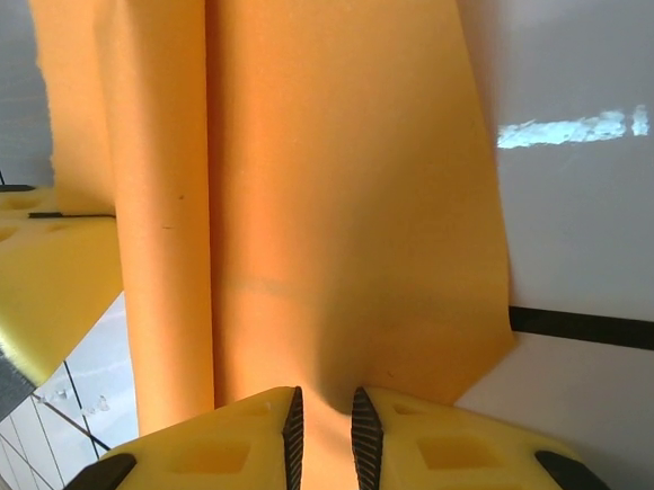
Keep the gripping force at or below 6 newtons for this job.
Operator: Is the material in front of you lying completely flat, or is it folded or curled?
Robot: It is folded or curled over along its left side.
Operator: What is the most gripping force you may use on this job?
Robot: 6 newtons
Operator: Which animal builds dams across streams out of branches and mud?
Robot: The beaver
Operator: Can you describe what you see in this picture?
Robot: A curled orange sheet lies over a pale surface with dark lines, with yellow gripper fingers with black ridged tips at the bottom and another yellow piece at the left.
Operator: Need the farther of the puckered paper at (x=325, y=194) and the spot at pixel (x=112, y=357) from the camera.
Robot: The spot at pixel (x=112, y=357).
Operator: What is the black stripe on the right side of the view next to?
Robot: The edge of the orange sheet
